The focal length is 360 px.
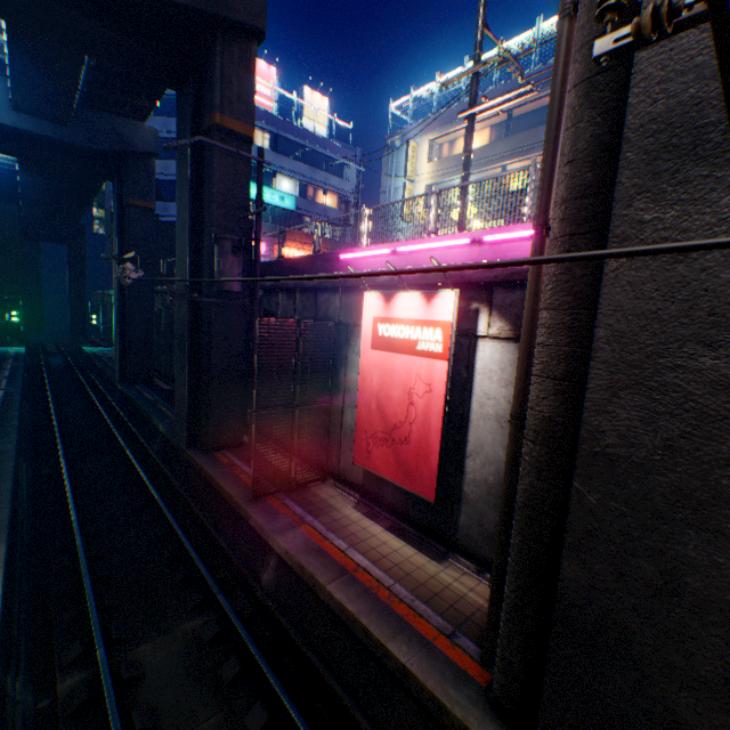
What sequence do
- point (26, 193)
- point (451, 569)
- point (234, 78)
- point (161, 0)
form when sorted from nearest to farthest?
point (451, 569) < point (161, 0) < point (234, 78) < point (26, 193)

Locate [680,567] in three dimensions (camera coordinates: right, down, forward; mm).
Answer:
(2680, 1720, 3102)

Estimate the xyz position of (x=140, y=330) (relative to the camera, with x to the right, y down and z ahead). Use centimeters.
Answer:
(-1408, -218, 2292)

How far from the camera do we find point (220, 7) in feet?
35.1

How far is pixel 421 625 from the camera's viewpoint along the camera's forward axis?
6.14 metres

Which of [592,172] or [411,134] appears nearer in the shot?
[592,172]

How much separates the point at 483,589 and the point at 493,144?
75.4 feet

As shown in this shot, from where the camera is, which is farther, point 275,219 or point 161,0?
point 275,219

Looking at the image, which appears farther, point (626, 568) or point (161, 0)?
point (161, 0)

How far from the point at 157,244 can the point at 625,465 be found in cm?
3254

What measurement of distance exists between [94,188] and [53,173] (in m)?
9.32

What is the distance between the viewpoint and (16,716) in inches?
201

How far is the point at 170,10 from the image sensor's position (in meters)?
10.2

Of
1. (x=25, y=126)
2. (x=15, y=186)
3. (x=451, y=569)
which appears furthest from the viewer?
(x=15, y=186)

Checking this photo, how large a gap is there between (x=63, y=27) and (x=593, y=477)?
1621 cm

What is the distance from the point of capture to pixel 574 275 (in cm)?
398

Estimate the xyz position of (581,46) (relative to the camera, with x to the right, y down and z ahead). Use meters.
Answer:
(2.32, -3.42, 3.91)

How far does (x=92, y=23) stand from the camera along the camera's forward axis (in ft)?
32.8

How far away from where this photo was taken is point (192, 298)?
411 inches

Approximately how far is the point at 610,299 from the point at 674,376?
848mm

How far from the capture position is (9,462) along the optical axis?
11070 millimetres

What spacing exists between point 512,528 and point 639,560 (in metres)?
1.56

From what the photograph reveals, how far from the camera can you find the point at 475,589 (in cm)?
707
